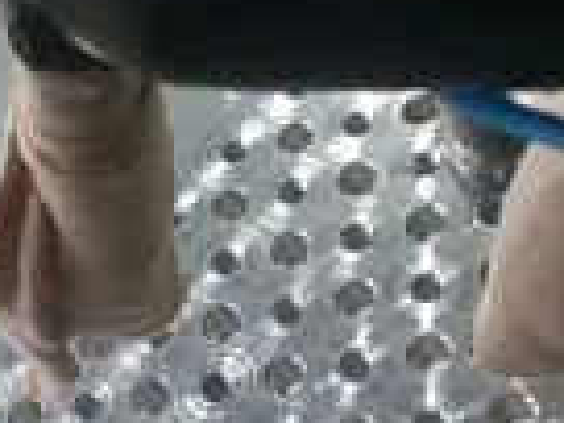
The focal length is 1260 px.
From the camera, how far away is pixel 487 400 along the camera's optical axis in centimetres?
21.5

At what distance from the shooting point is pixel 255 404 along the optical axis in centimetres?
23.4

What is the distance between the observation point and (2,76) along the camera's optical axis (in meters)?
1.43

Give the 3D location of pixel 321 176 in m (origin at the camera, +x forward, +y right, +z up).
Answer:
(0.258, 0.008, 0.007)

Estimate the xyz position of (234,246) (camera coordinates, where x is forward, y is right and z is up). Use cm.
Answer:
(25.7, -1.0, -0.7)

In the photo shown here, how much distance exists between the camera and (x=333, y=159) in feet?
0.85

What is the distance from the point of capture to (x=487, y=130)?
0.23 meters

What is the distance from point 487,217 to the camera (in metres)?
0.24

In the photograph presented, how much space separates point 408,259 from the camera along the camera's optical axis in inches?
9.36

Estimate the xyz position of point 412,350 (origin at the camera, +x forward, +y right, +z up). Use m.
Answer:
(0.227, 0.023, -0.025)

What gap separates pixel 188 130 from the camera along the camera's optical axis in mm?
280

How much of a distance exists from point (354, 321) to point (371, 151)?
3.9cm

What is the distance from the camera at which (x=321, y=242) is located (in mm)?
248
